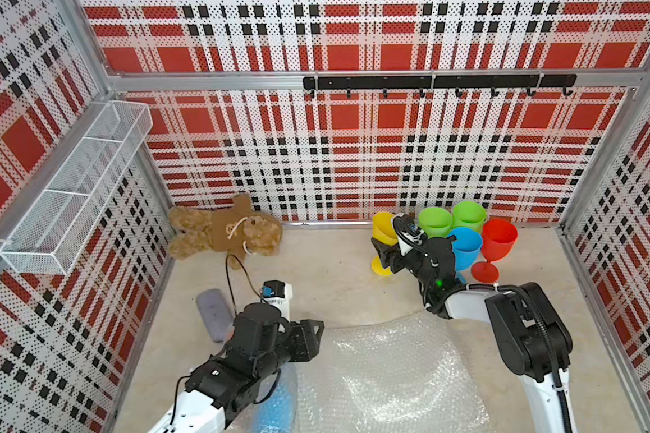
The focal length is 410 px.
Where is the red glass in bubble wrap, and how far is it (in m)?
(498, 240), 0.980 m
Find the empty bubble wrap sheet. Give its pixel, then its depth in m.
(399, 392), 0.869 m
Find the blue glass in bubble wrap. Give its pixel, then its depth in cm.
(272, 419), 78.7 cm
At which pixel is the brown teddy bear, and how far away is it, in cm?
(237, 231), 111.3 cm
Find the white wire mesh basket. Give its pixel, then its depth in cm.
(41, 238), 69.7 cm
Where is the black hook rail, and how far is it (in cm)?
(458, 82), 89.8 cm
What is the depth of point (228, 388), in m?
0.56
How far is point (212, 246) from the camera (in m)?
1.13
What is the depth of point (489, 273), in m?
1.12
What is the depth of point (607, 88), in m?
0.95
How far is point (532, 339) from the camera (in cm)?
61.9
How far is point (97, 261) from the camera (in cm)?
90.4
